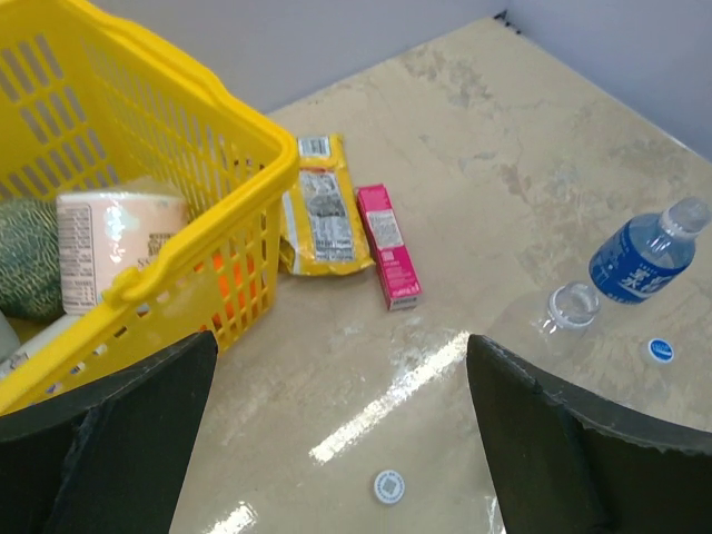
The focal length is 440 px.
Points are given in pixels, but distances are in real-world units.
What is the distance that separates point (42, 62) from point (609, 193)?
70.1 cm

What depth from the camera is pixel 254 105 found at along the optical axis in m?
0.639

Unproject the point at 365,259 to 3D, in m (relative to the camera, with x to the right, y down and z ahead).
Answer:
(0.003, -0.013, 0.514)

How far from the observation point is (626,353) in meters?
0.502

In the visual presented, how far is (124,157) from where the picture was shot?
509 mm

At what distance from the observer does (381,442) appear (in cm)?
43.6

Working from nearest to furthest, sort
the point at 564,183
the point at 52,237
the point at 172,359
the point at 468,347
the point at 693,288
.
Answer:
the point at 172,359, the point at 468,347, the point at 52,237, the point at 693,288, the point at 564,183

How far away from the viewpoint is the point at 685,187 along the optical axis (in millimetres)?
642

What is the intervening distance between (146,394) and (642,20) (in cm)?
88.7

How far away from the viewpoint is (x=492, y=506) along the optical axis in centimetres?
41.3

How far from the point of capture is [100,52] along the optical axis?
15.27 inches

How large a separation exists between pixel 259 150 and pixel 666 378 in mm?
503

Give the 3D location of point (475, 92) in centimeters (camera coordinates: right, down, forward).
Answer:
(18.7, -29.6, 71.8)

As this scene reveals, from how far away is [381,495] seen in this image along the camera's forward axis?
40.3cm

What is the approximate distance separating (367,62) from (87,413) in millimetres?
750

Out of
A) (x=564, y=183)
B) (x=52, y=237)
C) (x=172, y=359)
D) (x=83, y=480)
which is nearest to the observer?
(x=83, y=480)

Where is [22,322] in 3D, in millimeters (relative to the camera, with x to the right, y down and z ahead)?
(-336, 51, 423)

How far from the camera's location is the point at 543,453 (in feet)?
0.303

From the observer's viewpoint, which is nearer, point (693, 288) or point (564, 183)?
point (693, 288)

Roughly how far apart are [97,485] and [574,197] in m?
0.657

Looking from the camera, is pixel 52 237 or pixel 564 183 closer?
pixel 52 237

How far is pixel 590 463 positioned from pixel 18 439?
0.094 m

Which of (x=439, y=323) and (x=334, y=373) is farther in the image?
(x=439, y=323)
